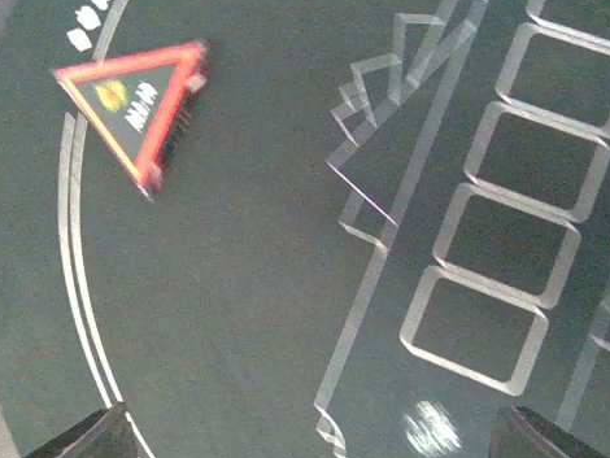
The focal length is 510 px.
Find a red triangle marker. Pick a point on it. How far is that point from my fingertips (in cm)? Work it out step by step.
Where the fingertips would meet: at (313, 434), depth ≈ 9.6 cm
Red triangle marker: at (131, 96), depth ≈ 20.9 cm
Ahead = object depth - fingertip depth = 20.9 - 9.6 = 11.3 cm
Right of the fingertips ≈ -7.2 cm
Down from the fingertips ≈ -10.0 cm
Distance = √(ahead² + right² + down²) = √(11.3² + (-7.2)² + (-10.0)²) = 16.7 cm
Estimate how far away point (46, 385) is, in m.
0.213
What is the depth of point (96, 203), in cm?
21.8
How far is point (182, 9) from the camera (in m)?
0.222
